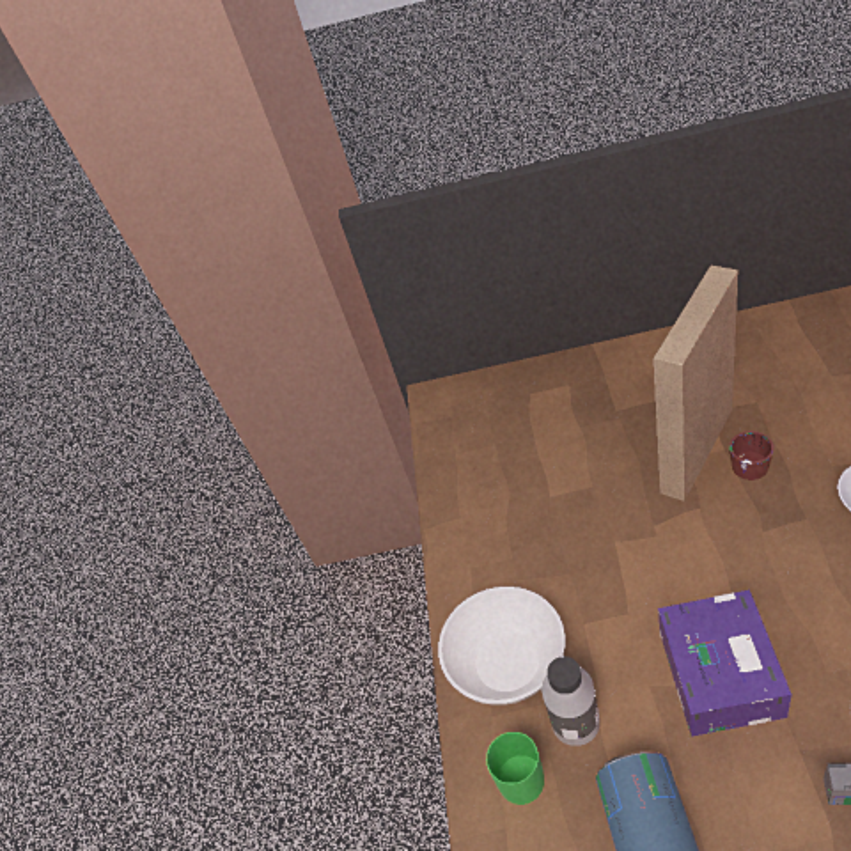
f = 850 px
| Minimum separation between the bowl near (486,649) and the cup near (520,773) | 35 mm |
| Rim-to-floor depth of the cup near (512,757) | 51 mm |
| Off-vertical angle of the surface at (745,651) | 90° |
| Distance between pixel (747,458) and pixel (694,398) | 155 mm |
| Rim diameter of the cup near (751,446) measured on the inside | 43 mm |
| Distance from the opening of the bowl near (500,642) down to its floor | 41 mm |
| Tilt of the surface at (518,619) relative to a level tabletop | 48° |
